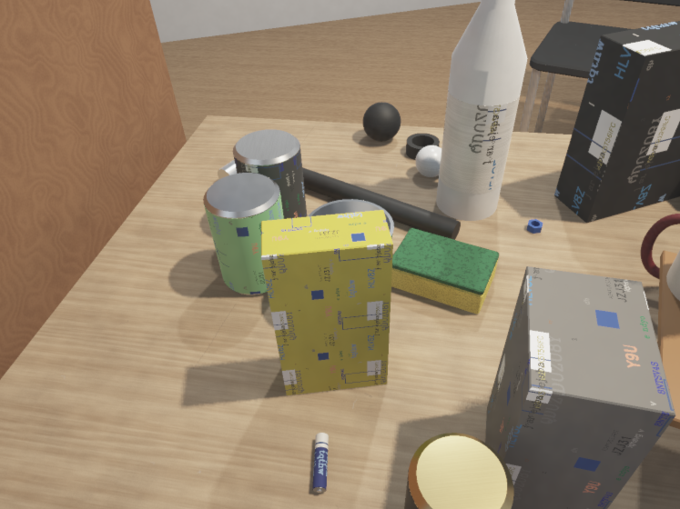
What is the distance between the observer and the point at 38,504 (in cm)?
39.3

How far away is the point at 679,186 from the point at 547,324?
47.5 centimetres

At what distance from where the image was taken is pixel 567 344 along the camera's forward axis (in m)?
0.281

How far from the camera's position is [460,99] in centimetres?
54.1

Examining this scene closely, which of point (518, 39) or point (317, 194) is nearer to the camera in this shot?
point (518, 39)

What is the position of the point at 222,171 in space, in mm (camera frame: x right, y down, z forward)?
(-156, -111, 691)

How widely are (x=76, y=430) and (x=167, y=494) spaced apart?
107 millimetres

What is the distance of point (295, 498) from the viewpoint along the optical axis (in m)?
0.389

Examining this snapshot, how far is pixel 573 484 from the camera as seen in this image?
31.1 cm

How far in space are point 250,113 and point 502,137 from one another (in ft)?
6.579

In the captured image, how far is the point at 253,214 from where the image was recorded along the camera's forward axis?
47.9cm

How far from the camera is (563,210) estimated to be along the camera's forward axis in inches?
25.17

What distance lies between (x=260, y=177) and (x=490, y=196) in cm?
27.4

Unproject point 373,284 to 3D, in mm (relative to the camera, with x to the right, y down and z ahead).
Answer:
(24, 22, 375)

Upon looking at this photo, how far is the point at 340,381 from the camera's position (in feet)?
1.474

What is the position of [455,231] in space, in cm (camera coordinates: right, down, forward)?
(13.3, -2.7, 59.3)

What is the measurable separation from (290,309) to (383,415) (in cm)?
13.3

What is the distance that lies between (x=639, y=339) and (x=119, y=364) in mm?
428

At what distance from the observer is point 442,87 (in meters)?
2.537
